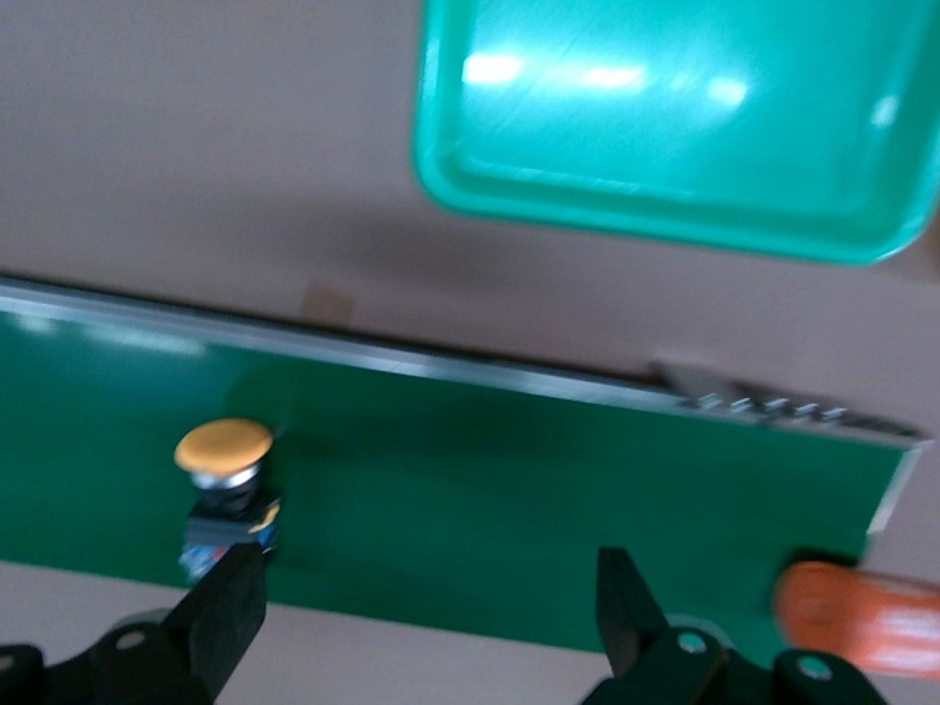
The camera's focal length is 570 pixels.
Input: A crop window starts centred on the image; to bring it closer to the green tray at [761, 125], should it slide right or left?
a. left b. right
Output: b.
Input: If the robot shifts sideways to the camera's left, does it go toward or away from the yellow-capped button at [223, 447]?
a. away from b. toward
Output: b.
